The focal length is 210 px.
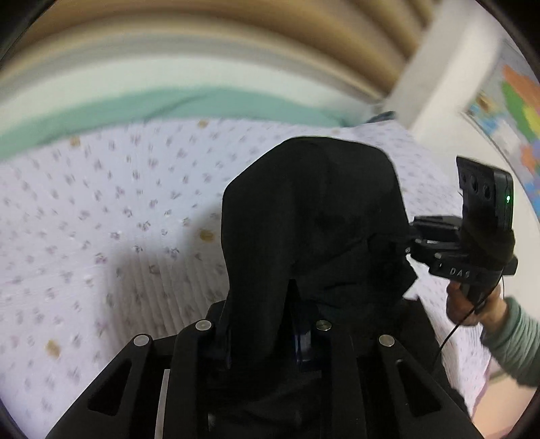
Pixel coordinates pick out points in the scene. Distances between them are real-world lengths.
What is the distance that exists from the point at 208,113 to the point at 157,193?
0.23 meters

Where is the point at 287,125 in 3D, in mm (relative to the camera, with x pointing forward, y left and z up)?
(464, -55, 253)

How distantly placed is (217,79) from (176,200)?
355 mm

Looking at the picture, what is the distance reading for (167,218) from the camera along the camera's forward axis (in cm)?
26.1

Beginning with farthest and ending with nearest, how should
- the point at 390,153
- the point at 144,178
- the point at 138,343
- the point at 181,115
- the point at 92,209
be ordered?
the point at 390,153
the point at 181,115
the point at 144,178
the point at 92,209
the point at 138,343

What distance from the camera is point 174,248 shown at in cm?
24.5

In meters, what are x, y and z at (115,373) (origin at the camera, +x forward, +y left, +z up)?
(0.046, 0.053, -0.051)

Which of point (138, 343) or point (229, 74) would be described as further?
point (229, 74)

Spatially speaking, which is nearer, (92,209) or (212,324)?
(212,324)

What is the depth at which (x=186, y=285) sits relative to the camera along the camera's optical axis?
225mm

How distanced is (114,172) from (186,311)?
23.3 centimetres

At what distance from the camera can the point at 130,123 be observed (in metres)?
0.29

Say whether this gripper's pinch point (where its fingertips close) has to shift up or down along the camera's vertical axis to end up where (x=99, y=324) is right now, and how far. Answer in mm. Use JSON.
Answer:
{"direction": "down", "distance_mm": 71}

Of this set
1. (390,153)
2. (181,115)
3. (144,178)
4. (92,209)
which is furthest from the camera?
(390,153)

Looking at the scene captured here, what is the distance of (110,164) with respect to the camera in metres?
0.25

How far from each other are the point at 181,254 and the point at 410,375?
0.25m

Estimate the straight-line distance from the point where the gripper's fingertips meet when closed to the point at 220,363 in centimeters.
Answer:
7.1

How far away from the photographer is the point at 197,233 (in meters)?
0.27

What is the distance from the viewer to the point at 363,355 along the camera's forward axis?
6.0 centimetres

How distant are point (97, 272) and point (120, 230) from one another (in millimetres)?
65

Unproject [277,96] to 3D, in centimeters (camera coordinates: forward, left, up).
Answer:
(51.9, -3.6, 38.6)

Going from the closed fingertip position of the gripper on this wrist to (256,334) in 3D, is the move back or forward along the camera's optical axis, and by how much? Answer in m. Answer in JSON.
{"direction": "back", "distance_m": 0.052}

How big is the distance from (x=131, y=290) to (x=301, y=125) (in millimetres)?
510

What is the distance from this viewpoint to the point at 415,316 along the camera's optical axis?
0.888ft

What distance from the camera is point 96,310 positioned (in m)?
0.16

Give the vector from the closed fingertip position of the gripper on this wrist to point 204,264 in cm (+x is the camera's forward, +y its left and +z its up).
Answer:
(11.7, 7.5, -0.9)

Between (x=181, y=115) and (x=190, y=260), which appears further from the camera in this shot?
(x=181, y=115)
